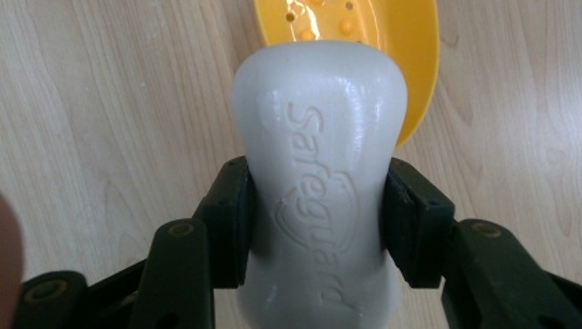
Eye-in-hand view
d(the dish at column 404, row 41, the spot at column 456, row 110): 2.6 inches.
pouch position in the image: Not in view.
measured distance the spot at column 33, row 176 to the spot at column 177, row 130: 3.2 inches.
